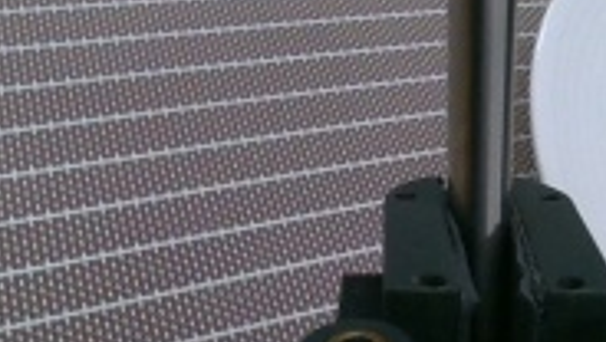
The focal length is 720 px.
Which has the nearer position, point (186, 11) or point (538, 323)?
point (538, 323)

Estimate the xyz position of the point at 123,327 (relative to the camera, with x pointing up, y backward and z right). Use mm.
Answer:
(-35, -165, -39)

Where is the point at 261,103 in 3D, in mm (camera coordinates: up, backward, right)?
(18, -203, -10)

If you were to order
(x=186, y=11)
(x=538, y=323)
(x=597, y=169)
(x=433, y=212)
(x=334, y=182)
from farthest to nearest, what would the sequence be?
(x=186, y=11) > (x=334, y=182) > (x=597, y=169) > (x=433, y=212) > (x=538, y=323)

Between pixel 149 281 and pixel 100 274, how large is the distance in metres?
0.01

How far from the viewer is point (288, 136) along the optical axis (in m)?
0.20

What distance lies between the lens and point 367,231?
185mm

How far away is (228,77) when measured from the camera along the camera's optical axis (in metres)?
0.21

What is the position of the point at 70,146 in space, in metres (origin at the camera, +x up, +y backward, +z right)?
(0.005, -0.189, -0.056)

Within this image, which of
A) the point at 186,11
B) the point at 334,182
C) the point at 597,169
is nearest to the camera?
the point at 597,169

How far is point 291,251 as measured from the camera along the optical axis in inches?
7.05

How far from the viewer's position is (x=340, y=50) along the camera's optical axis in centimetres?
21.7

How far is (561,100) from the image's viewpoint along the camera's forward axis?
172mm

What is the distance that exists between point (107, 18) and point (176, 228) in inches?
2.69

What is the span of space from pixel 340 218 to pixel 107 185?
57 mm

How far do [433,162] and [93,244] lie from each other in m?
0.09

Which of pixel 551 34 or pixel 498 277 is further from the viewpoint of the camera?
pixel 551 34

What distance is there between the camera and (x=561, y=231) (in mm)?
88

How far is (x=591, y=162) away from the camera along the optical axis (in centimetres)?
16.6

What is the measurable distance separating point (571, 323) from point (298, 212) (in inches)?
4.55

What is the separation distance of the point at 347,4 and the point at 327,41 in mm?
17

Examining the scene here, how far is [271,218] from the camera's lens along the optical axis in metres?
0.18

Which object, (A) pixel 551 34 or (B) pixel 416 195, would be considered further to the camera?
(A) pixel 551 34
